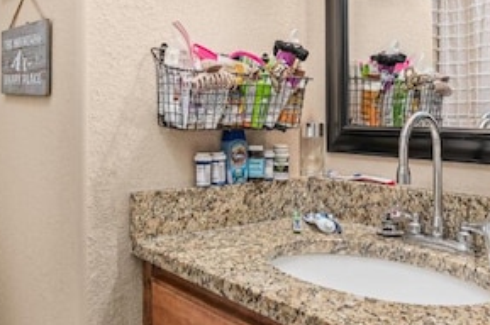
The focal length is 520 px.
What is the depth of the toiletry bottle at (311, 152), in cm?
144.6
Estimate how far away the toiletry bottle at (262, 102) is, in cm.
120.4
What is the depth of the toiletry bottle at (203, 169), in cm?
123.1
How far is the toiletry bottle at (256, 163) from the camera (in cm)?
130.5
